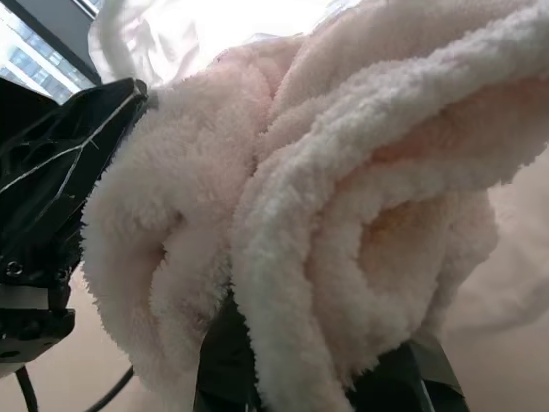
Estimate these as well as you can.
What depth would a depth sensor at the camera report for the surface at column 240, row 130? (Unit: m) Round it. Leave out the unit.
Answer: 0.07
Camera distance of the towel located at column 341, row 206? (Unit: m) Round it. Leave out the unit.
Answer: 0.06
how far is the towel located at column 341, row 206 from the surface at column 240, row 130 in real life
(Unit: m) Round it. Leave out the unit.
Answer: 0.03
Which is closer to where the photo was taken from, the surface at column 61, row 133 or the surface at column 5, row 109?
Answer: surface at column 61, row 133
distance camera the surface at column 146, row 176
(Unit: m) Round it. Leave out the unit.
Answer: 0.07
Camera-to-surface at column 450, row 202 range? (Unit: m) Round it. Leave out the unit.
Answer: 0.06
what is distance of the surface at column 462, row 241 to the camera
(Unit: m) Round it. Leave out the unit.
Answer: 0.07
